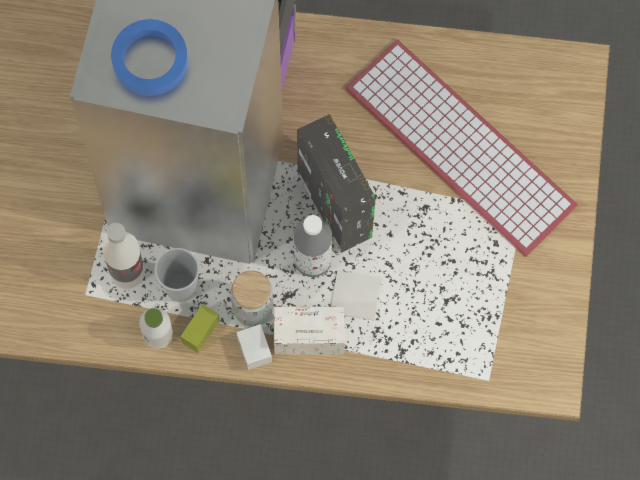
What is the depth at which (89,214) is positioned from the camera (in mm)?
3845

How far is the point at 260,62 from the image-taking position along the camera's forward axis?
127.64 inches

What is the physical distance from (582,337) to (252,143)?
75.0cm

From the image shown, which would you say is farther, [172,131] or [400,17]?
[400,17]

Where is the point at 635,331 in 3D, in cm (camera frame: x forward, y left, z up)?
(462.1, -65.3, -18.9)

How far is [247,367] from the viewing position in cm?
375.8

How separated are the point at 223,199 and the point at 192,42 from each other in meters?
0.350

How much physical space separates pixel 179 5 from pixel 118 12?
0.293 ft

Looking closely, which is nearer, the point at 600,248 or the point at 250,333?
the point at 250,333

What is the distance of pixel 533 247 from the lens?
12.518 ft

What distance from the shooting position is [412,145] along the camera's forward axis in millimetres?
3869

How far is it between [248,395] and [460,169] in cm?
93.4

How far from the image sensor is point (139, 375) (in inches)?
180.72

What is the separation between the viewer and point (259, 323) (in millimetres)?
3769

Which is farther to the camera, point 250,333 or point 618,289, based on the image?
point 618,289

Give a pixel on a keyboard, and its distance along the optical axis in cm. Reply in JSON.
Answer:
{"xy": [461, 148], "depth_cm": 386.4}

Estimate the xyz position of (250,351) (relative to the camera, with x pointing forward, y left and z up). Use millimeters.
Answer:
(3731, 116, -186)

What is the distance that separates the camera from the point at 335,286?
3802 mm
